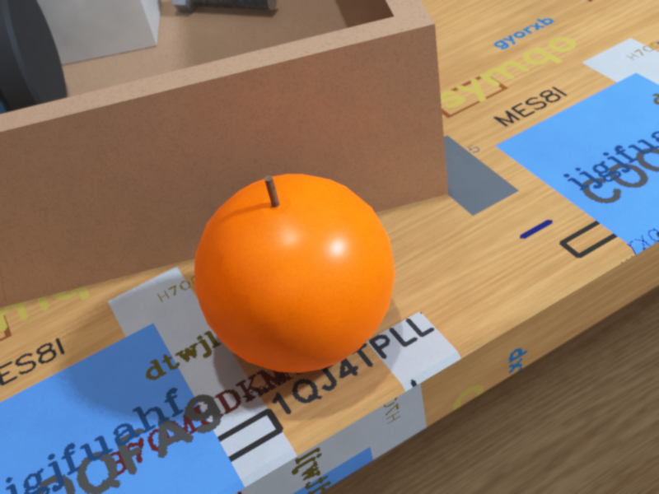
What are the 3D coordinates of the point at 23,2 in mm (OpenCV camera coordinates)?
(-139, -111, 364)

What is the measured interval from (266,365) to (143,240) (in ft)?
0.284

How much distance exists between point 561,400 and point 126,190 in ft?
2.615

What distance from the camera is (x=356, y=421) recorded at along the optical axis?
252 mm

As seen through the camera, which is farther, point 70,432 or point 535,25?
point 535,25

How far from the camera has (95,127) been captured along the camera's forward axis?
10.50 inches

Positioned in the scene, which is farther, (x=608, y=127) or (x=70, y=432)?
(x=608, y=127)

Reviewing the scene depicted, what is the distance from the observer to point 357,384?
25.9cm

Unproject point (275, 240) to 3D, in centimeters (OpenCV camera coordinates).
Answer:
(-1.5, -0.2, 22.9)

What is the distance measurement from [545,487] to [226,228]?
762 mm

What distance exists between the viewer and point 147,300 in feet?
0.990

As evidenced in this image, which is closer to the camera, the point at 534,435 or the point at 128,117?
the point at 128,117

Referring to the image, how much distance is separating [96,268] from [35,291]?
2.6 centimetres

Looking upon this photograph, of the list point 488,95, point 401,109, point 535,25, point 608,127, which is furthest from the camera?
point 535,25

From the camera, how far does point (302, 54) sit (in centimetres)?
26.4

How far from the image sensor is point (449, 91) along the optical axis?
14.39 inches

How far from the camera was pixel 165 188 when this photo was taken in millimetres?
289

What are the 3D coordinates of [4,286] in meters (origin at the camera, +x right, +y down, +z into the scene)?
(-0.124, 0.015, 0.305)

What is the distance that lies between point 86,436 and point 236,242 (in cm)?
8.7

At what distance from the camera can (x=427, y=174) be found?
30.8 centimetres

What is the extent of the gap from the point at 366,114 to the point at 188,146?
6.4 cm

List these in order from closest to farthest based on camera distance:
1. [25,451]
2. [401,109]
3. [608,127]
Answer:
[25,451] → [401,109] → [608,127]

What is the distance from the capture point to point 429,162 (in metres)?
0.304
